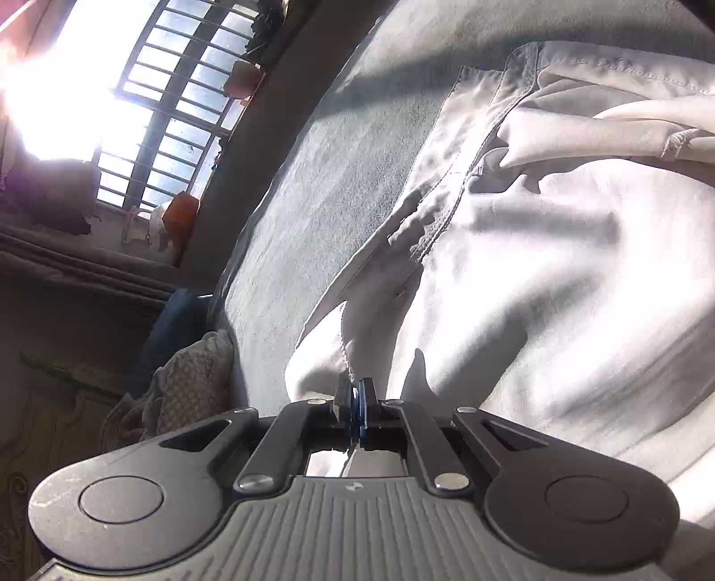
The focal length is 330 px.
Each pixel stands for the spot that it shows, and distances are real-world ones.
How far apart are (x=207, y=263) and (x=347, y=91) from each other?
1214 millimetres

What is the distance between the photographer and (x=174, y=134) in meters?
1.576

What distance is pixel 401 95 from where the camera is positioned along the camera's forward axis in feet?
0.995

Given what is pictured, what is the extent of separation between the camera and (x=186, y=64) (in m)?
1.321

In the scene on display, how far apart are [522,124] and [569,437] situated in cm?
15.1

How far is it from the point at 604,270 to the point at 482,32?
0.265 metres

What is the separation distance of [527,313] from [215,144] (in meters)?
2.055

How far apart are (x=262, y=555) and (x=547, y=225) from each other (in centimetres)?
14.4

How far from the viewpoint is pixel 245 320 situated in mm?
539

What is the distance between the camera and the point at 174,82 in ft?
4.496

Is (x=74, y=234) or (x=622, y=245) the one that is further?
(x=74, y=234)

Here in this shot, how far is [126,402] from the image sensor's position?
60.7 cm

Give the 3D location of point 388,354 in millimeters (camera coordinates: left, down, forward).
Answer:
(-19, 28, 200)

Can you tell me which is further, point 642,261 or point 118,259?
point 118,259

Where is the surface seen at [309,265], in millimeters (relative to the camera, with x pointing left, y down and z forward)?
(51, -46, 361)

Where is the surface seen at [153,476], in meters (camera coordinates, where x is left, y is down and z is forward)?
(0.040, 0.033, 0.051)

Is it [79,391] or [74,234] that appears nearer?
[79,391]

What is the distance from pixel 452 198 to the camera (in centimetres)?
18.5

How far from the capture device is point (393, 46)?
0.371m

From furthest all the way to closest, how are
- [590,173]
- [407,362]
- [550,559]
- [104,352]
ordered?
1. [104,352]
2. [407,362]
3. [590,173]
4. [550,559]

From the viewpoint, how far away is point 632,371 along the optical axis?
7.7cm

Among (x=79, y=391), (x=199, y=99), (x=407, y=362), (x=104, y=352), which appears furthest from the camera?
(x=199, y=99)

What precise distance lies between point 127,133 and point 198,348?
6.005 feet
